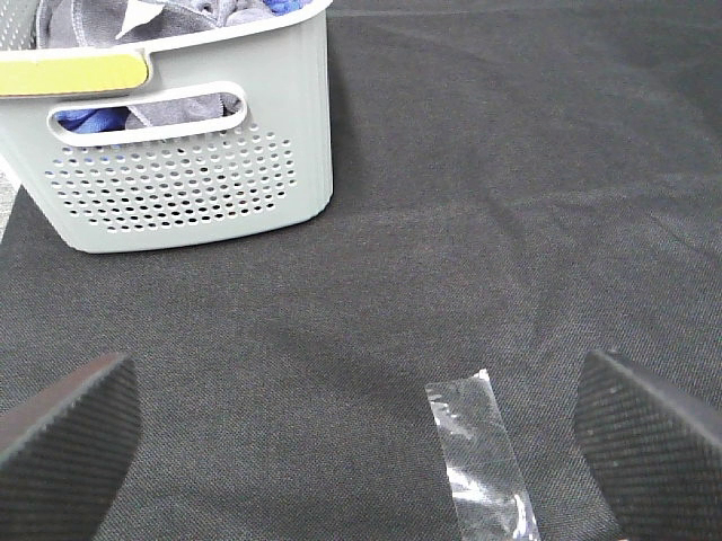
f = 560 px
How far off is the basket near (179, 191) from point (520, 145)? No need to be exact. about 315 millimeters
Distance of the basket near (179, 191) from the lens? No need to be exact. about 410 millimeters
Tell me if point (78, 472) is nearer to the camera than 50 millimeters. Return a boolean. false
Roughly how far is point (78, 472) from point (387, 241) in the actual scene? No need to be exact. about 375 millimeters
